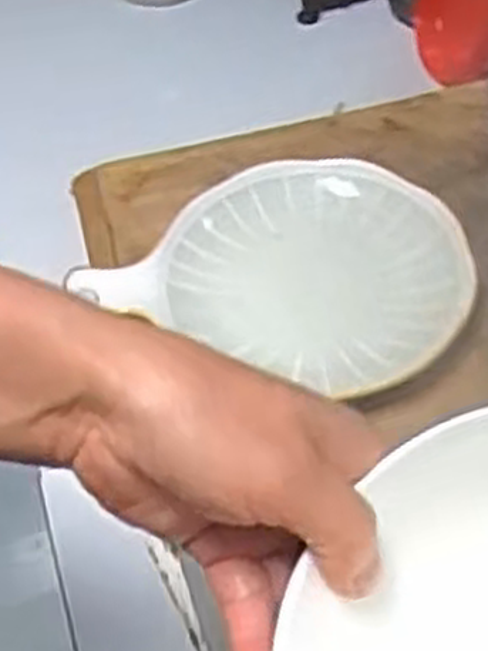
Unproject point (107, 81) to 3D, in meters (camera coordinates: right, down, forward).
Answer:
(-0.133, -0.236, 0.978)

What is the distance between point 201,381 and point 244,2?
0.681 metres

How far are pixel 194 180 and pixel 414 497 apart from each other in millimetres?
441

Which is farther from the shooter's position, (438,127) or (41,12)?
(41,12)

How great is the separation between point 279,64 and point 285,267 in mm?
316

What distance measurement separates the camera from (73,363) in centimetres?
30.3

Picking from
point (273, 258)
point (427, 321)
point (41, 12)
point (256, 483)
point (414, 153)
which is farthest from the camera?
point (41, 12)

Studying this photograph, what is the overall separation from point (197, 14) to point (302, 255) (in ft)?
1.230

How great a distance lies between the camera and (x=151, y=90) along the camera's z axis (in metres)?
0.974

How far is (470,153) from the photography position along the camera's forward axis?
0.717m

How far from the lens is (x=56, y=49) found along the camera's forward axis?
97.5 centimetres

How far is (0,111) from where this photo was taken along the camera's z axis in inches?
39.65

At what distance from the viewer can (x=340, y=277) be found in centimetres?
65.7

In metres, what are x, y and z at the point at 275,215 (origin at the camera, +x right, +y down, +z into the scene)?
(0.021, -0.072, 0.674)

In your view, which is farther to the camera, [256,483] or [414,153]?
[414,153]

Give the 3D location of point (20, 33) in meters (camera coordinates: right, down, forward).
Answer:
(-0.220, -0.285, 0.978)

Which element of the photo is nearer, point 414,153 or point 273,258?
point 273,258

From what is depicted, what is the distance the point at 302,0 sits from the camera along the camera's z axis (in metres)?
0.885

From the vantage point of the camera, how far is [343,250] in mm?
663

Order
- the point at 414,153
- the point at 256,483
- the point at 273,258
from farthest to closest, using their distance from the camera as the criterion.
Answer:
the point at 414,153
the point at 273,258
the point at 256,483

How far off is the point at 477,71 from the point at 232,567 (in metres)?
0.571

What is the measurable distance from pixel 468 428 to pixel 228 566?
0.282 feet

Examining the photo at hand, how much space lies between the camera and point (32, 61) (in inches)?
38.74
